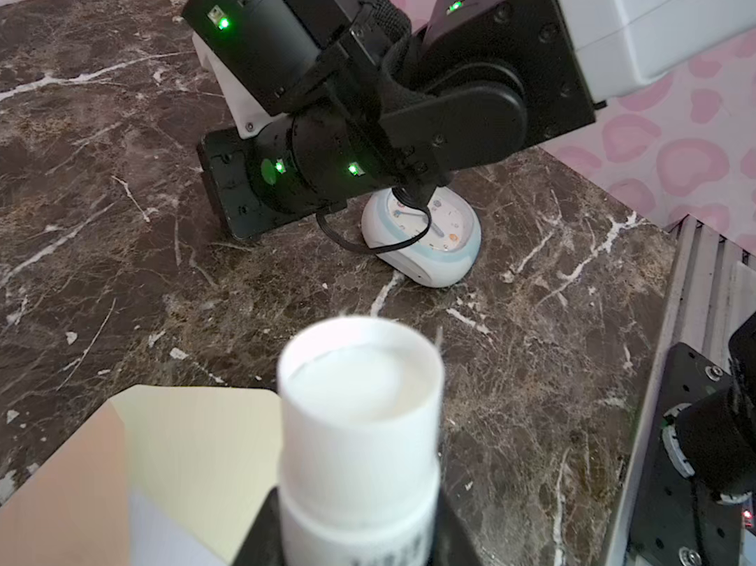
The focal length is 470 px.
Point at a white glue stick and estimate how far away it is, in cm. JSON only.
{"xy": [373, 563], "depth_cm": 6.5}
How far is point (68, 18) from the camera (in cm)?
49.9
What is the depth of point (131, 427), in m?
0.282
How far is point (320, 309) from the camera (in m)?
0.369
